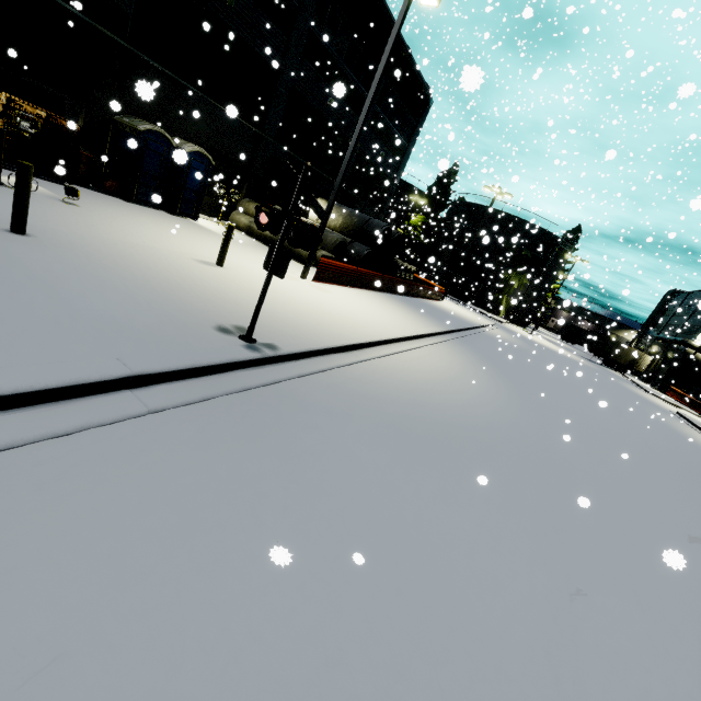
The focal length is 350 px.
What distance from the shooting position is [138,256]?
24.8 ft

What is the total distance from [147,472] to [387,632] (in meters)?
2.35

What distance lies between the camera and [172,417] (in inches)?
150

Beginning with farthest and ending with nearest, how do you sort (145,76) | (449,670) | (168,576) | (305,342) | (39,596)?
1. (145,76)
2. (305,342)
3. (449,670)
4. (168,576)
5. (39,596)

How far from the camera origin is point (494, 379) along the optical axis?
12.3 m

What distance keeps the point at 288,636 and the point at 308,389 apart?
366cm

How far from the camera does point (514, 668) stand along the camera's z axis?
280 centimetres

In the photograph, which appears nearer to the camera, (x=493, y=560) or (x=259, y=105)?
(x=493, y=560)

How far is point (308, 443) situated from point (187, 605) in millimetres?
2256

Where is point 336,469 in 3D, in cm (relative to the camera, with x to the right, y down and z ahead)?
(-16, 141, 416)

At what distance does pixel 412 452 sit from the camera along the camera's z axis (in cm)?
526

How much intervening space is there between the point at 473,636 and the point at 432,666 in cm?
55

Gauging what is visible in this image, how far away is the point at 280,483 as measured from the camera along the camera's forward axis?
3586 mm

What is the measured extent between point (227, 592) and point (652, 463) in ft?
42.8

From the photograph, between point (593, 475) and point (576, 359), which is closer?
point (593, 475)

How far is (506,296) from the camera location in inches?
1845

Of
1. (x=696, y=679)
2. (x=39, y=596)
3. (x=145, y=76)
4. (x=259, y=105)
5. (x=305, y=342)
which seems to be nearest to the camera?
(x=39, y=596)

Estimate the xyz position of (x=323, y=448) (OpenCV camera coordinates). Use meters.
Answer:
(-0.34, 1.24, 4.44)

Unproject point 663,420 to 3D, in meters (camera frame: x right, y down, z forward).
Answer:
(18.19, 4.05, 20.39)

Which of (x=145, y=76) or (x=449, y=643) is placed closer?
(x=449, y=643)

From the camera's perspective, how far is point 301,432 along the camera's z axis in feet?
15.0

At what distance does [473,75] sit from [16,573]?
434cm

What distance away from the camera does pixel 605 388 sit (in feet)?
79.4
